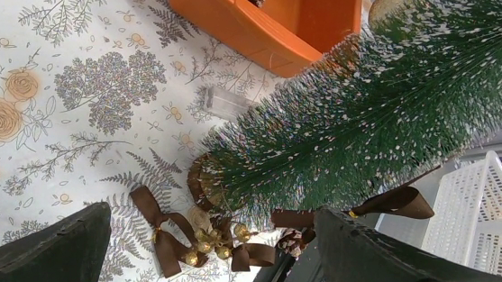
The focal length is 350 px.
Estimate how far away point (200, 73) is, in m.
0.459
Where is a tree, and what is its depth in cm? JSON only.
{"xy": [398, 98], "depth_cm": 17.3}
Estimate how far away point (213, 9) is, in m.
0.404
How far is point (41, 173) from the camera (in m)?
0.333
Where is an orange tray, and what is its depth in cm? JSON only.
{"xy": [305, 17], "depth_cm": 57.0}
